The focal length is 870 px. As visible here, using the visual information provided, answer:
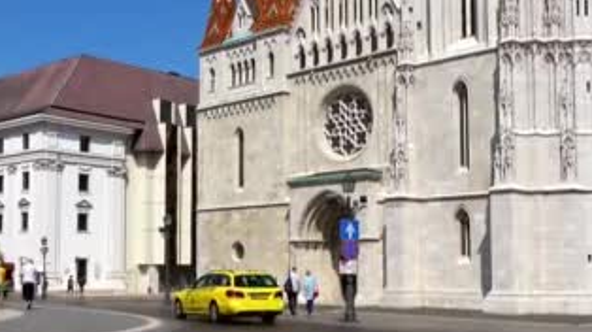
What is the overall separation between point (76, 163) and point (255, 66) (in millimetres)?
17681

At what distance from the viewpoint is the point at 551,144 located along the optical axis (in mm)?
36372

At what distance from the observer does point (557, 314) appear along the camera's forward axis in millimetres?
34790

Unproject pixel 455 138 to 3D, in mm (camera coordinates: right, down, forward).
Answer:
(7179, -1223, 39920)

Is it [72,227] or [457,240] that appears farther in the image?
[72,227]

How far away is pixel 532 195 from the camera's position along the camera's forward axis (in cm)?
3636

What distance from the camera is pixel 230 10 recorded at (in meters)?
54.3

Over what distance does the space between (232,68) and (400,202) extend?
15.9 meters

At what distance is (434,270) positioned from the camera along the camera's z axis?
39.9 meters

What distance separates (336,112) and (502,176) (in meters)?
12.0

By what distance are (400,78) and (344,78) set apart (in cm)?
453

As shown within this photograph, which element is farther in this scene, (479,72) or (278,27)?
(278,27)

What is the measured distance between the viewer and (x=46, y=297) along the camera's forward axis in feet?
156

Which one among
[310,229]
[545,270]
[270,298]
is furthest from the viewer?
[310,229]

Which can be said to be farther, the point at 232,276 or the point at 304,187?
the point at 304,187

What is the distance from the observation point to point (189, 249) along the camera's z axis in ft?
189

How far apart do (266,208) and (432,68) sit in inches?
492

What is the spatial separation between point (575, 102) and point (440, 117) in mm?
6446

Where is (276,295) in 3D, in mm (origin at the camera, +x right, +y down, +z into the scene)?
(-591, 3824, 25774)

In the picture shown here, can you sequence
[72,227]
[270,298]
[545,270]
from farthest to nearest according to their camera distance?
[72,227] → [545,270] → [270,298]

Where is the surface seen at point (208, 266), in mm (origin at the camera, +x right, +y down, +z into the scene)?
(-5146, 5911, 50928)

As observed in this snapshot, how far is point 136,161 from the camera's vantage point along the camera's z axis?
6216 cm

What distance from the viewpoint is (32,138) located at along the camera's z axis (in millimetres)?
59954
